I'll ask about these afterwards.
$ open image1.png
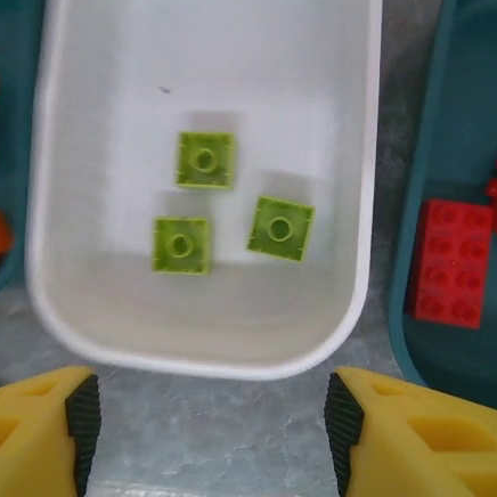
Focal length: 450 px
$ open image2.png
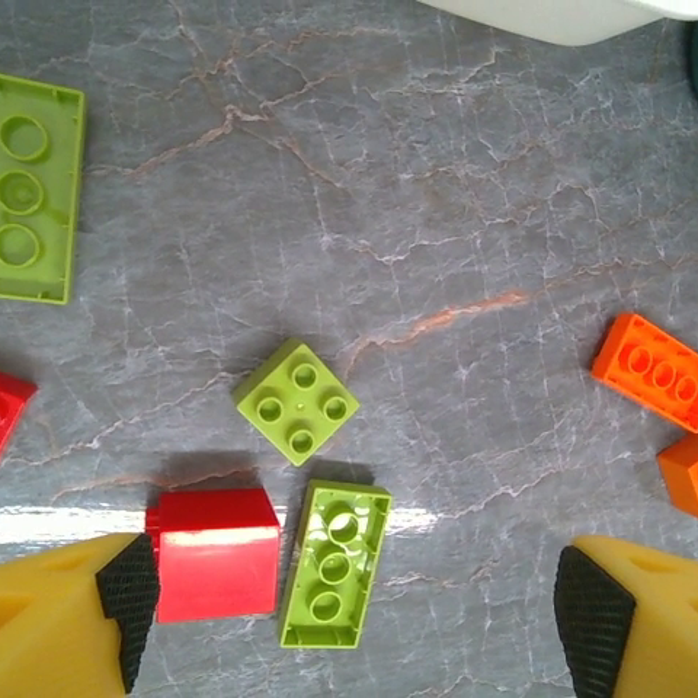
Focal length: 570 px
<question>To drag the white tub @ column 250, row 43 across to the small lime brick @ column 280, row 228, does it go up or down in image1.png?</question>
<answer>down</answer>
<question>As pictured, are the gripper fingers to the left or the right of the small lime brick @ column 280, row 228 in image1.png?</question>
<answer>left</answer>
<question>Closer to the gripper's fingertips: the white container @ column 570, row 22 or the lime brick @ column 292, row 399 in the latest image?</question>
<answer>lime brick</answer>
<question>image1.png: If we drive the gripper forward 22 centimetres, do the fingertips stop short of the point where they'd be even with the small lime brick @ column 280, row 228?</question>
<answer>No</answer>
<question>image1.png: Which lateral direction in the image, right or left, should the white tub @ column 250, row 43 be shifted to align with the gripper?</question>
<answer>left</answer>
